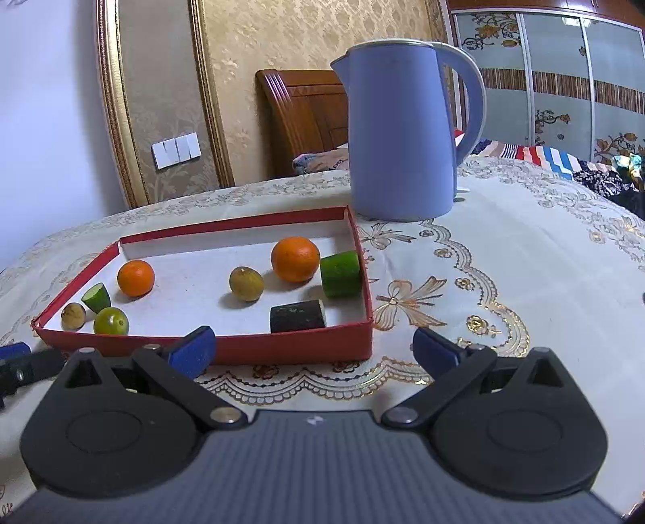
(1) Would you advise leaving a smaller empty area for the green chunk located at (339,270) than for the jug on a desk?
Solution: Yes
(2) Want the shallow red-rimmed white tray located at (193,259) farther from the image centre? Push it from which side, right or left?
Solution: Right
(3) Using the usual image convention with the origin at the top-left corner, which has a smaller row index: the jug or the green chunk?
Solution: The jug
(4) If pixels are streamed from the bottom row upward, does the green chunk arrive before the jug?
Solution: Yes
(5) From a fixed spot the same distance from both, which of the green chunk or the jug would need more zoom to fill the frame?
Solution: The green chunk
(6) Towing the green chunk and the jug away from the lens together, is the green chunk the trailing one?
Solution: Yes
